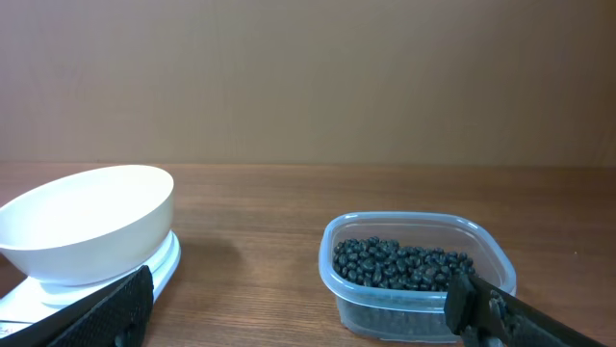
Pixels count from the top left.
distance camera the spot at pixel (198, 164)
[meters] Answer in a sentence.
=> Along the camera's viewing axis, the spot at pixel (198, 164) is 0.657 meters out.
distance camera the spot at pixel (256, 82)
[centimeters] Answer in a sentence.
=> Measured from the camera, the spot at pixel (256, 82) is 58.4 centimeters away.
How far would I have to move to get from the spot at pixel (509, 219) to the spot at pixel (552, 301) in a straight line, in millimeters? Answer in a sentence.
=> The distance of the spot at pixel (509, 219) from the spot at pixel (552, 301) is about 151 millimeters.
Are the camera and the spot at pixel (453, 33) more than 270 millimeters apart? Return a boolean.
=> true
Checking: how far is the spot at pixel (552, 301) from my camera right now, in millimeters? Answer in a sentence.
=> The camera is separated from the spot at pixel (552, 301) by 310 millimeters.
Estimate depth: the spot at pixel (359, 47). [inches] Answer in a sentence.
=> Looking through the camera, the spot at pixel (359, 47) is about 21.2 inches away.
